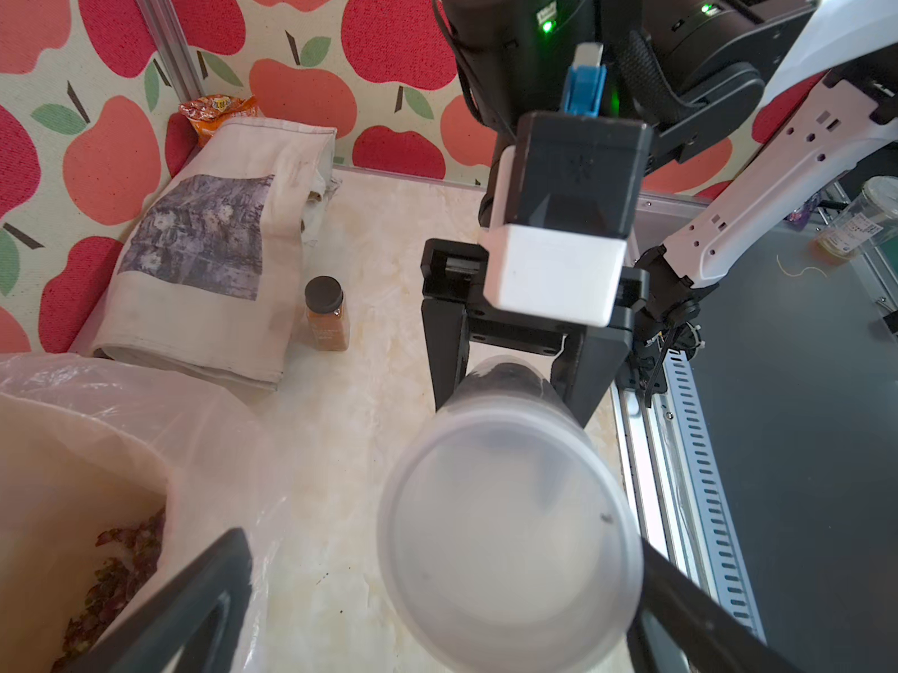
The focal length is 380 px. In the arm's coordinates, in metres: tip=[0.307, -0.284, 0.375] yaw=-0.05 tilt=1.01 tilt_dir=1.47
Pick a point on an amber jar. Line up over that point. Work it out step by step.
Amber jar: pixel (324, 298)
Where the gripper would land: (405, 565)
Gap right in the image ≈ -0.105 m
Gap up in the image ≈ 0.249 m
Image right, in the arm's axes = (cos(yaw), sin(yaw)) = (cos(-0.05), sin(-0.05)) = (0.999, -0.050)
Image up, in the arm's axes = (-sin(yaw), cos(yaw)) = (0.050, 0.999)
Move = gap right × image right + gap up × image up = -0.105 × (0.999, -0.050) + 0.249 × (0.050, 0.999) = (-0.092, 0.254) m
Goal = tip + move = (0.307, -0.284) + (-0.092, 0.254) = (0.215, -0.030) m
Distance to move = √((-0.092)² + 0.254²) = 0.270 m
Lined up to begin with (within 0.02 m)? 0.270 ≥ 0.02, so no
